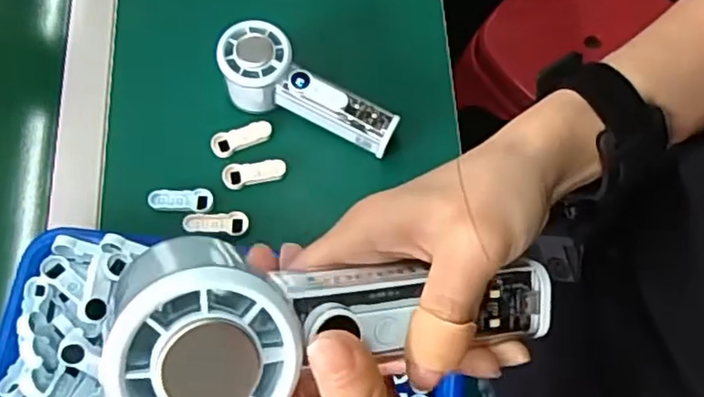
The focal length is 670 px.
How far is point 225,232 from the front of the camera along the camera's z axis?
525 millimetres

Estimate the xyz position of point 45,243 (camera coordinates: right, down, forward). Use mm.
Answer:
(-229, 34, 498)

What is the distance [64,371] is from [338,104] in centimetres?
28.1

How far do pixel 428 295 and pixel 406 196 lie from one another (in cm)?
4.3

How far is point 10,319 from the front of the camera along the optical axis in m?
0.486

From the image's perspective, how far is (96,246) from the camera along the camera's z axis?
49.6 cm

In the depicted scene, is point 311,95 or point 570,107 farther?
point 311,95

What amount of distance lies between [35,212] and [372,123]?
28.7 centimetres

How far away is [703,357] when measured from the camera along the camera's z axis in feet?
0.742

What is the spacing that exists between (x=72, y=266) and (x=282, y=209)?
6.39 inches

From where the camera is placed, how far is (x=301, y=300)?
0.220 metres

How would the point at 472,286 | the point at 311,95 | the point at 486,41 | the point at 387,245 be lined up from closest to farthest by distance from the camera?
the point at 472,286, the point at 387,245, the point at 311,95, the point at 486,41

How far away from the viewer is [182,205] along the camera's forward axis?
1.759 feet

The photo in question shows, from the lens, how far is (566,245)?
30.3cm

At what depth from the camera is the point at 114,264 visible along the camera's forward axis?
1.588ft

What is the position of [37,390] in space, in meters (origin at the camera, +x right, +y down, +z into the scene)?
(-0.212, 0.129, 0.451)

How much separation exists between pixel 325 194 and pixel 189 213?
10.9 centimetres

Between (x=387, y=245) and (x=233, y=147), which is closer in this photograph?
(x=387, y=245)

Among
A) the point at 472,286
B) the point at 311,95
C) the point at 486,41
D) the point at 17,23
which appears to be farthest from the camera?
the point at 17,23

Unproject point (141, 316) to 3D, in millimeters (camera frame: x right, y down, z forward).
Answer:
(-59, 33, 187)

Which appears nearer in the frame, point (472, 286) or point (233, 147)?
point (472, 286)

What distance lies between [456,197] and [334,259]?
51 mm

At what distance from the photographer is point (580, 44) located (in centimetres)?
96.9
